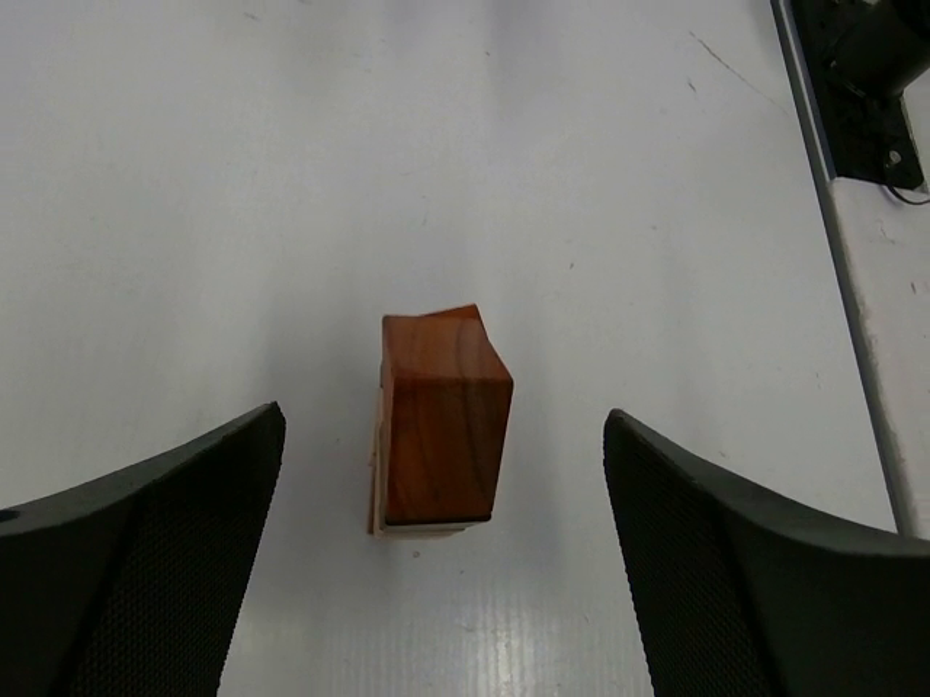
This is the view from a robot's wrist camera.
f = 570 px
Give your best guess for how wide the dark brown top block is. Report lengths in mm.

36 mm

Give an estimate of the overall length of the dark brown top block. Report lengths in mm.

64 mm

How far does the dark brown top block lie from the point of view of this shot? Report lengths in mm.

163 mm

